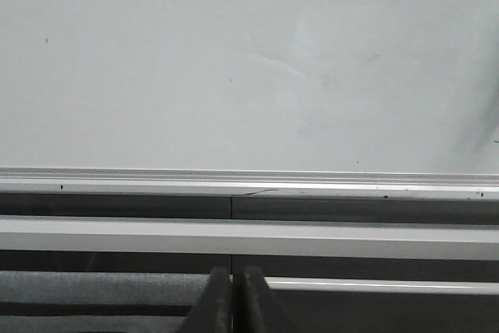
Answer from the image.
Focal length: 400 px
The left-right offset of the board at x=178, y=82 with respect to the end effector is 3.1 cm to the left.
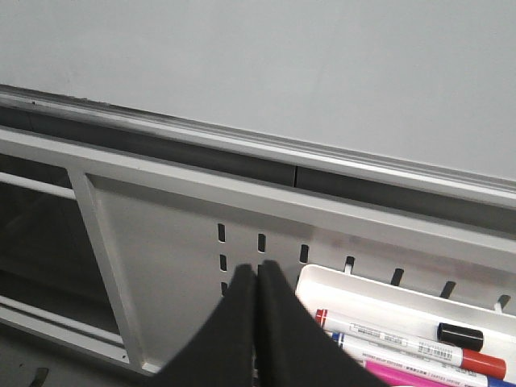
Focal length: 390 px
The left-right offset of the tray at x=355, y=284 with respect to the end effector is 8.7 cm to the right.
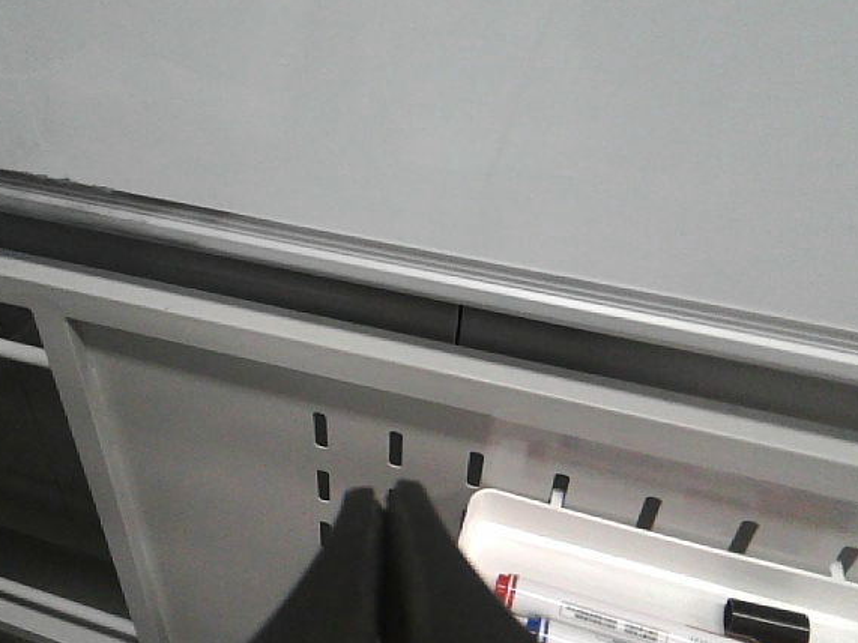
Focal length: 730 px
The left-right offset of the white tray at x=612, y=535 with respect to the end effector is 10.7 cm to the right.
